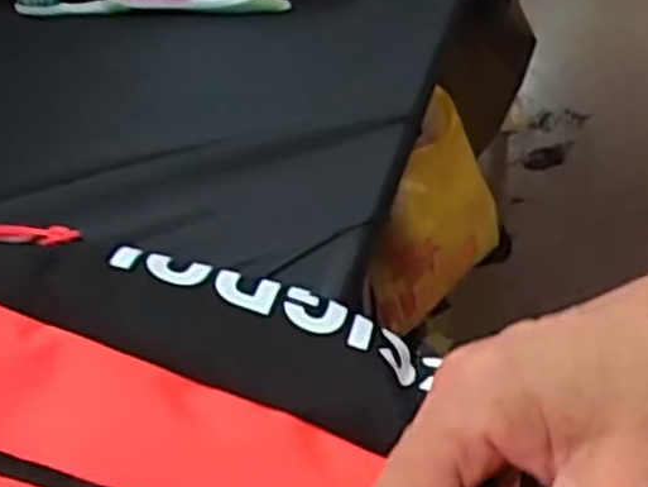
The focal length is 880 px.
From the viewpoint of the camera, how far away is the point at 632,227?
1.609m

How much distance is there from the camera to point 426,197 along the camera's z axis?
72.9cm

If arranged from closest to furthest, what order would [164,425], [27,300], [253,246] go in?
[164,425], [27,300], [253,246]

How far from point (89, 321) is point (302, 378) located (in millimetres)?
86

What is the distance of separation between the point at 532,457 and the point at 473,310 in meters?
1.444

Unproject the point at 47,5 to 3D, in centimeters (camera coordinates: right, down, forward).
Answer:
(-18.7, -16.0, 60.7)

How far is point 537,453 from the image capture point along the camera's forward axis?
224 mm

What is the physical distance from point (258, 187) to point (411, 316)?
0.430m

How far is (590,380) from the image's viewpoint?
0.222m

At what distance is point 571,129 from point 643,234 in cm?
23.9

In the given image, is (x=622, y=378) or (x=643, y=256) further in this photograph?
(x=643, y=256)

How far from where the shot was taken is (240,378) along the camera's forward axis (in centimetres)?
34.4

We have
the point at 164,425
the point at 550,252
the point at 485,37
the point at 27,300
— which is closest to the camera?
the point at 164,425

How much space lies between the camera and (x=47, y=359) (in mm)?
333

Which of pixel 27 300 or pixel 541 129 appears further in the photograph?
pixel 541 129

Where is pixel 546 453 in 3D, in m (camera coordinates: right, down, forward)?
(0.057, 0.054, 0.225)

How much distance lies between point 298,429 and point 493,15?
0.761 meters

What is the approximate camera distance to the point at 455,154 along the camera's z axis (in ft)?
2.438

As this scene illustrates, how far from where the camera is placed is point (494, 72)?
108.5 cm

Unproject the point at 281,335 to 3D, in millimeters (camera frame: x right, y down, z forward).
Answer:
(-17, 38, 360)

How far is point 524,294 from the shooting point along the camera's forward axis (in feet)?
5.468

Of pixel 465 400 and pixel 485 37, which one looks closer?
pixel 465 400
